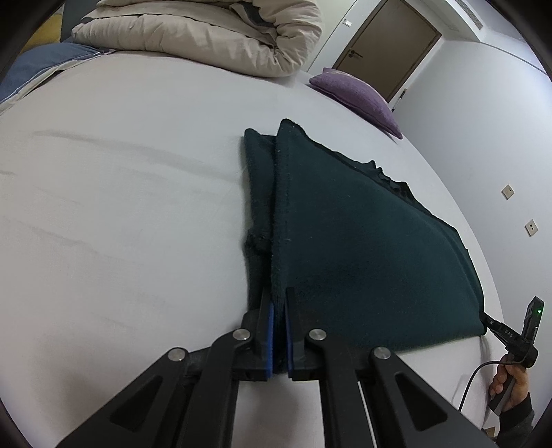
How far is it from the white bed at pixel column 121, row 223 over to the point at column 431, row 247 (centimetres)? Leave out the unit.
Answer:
32.5
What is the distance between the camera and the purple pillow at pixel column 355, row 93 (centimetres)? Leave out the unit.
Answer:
61.7
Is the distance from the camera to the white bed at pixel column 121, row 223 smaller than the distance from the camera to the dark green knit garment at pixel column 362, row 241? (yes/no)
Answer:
yes
